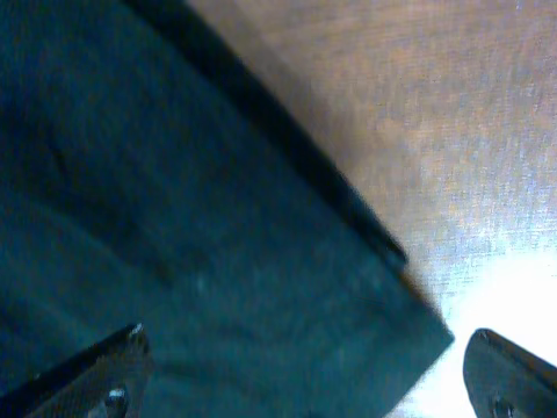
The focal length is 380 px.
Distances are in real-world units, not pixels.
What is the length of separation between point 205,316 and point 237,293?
0.020 m

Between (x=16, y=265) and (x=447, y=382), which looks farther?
(x=16, y=265)

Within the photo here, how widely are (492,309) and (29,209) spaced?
0.731 feet

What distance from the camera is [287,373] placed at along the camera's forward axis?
7.01 inches

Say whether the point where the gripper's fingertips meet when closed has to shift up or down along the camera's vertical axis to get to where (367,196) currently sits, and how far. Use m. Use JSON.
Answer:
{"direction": "up", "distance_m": 0.040}

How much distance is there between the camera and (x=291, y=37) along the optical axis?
0.503ft

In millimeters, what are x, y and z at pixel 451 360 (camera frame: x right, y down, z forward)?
(75, 66, 157)

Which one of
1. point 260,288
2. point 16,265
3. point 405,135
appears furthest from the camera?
point 16,265

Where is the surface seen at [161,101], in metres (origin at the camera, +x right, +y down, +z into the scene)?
(-0.051, -0.047, 0.170)

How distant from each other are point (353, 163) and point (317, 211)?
0.085ft

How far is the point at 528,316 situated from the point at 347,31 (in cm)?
13.8

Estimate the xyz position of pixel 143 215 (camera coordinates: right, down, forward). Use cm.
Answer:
(-6.3, 0.3, 18.3)

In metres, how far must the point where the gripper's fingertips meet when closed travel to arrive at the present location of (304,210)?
0.076

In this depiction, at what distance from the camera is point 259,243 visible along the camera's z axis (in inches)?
6.72

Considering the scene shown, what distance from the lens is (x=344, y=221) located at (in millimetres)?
160

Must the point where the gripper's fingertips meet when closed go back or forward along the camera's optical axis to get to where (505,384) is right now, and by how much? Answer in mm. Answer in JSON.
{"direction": "back", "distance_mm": 21}

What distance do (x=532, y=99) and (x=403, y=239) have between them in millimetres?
73

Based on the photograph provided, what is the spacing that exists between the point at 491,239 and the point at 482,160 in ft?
0.106

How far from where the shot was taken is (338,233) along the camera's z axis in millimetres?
161

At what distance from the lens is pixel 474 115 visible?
141 millimetres

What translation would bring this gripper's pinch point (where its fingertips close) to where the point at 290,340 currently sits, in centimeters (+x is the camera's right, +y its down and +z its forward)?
(-0.1, 2.6, 8.0)

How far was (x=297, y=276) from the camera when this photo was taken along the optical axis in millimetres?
168

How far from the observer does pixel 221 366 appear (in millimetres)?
185

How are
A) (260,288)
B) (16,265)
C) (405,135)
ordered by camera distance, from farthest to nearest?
(16,265) → (260,288) → (405,135)

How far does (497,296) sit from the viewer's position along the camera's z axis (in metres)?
0.149

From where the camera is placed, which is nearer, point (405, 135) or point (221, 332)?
point (405, 135)

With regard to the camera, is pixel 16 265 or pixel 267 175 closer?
pixel 267 175
